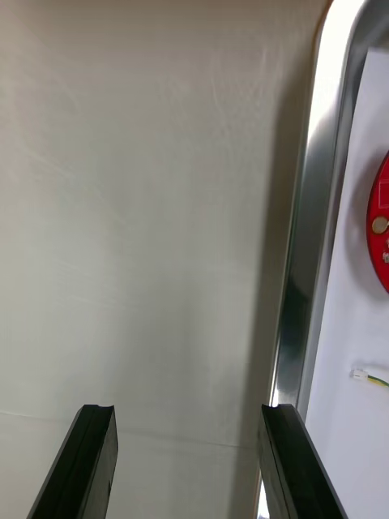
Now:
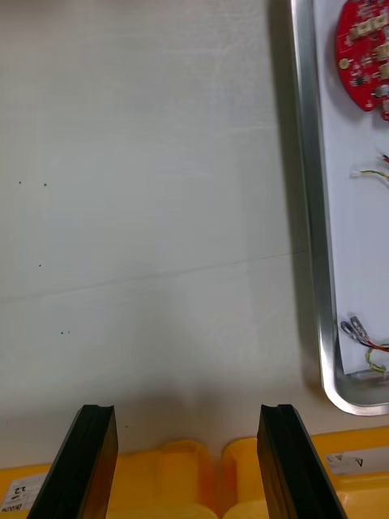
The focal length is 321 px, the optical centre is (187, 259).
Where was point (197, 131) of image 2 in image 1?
[141, 256]
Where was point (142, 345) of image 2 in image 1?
[16, 497]
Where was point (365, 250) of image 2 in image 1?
[349, 475]
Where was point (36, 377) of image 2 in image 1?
out of view
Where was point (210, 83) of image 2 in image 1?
[174, 196]
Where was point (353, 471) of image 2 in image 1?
out of view
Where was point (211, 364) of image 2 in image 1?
out of view
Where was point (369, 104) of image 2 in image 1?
out of view
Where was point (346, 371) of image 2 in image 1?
out of view
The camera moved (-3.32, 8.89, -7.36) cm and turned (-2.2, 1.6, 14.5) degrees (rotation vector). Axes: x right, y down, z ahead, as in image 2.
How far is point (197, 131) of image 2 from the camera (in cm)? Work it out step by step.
Same point in image 1: (141, 256)
Lens distortion: small
With the camera's turn undone = (141, 256) rotated by (2.2, -1.6, -14.5) degrees = (131, 257)
Disparity in y = 257 − 131 = 126 px
Pixels from centre = 257 − 259 = -2 px
Depth = (focal length × move down − pixels from centre × move ahead) / disparity = (321 × 8.89 − (-2) × (-7.36)) / 126 = (2853.69 − 14.72) / 126 = 2838.97 / 126 = 22.5 cm
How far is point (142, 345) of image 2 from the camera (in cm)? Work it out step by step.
Same point in image 1: (16, 497)
Lens distortion: too large to triangulate
Depth ≈ 27.2 cm
